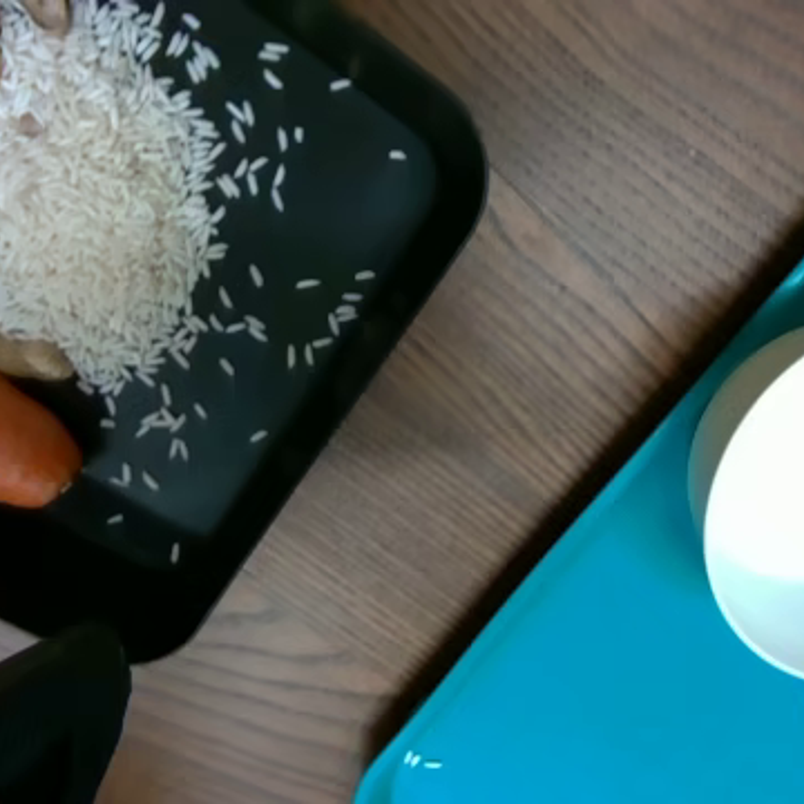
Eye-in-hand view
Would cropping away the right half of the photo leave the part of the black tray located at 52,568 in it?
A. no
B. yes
B
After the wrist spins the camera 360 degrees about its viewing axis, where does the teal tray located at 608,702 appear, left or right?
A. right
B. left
A
